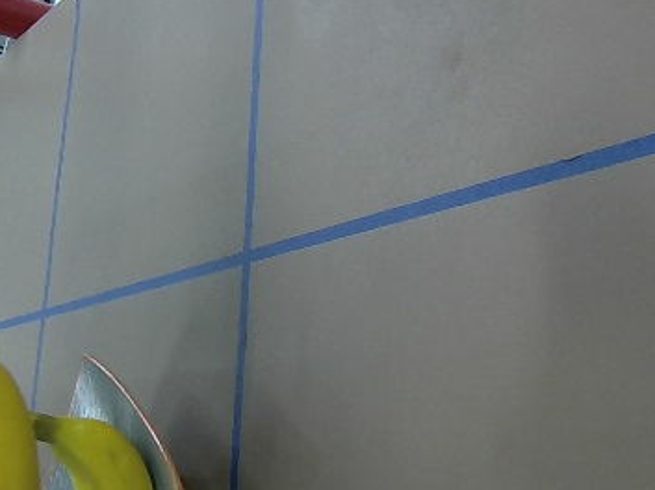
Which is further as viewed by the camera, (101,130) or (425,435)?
(101,130)

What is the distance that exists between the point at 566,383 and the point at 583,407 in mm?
15

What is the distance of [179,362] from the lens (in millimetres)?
721

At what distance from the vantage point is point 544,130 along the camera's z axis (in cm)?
44.6

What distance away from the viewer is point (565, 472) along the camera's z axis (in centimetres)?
40.4

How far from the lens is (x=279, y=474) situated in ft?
1.923

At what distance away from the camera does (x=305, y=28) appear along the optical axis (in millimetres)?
648

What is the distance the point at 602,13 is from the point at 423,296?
187 mm

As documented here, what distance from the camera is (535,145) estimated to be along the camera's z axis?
45.0 cm

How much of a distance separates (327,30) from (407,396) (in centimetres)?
27.9

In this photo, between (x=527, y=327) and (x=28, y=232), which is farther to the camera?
(x=28, y=232)

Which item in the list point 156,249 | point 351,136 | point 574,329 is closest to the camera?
point 574,329

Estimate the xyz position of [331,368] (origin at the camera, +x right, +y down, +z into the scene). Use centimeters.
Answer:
(0.3, 8.0, 56.0)

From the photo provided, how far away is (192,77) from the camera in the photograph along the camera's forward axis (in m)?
0.784

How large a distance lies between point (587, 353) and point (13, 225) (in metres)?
0.867

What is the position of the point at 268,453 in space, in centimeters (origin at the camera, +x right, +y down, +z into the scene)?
(-4.0, 14.4, 60.1)

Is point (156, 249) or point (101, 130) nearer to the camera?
point (156, 249)

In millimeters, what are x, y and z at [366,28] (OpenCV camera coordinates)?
(27, -149, 586)

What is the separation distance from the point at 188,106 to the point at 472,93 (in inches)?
13.98

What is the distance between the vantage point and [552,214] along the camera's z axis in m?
0.434

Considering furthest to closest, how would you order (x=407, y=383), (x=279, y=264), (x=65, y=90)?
(x=65, y=90), (x=279, y=264), (x=407, y=383)

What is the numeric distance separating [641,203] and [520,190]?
0.251ft

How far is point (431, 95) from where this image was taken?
523 mm
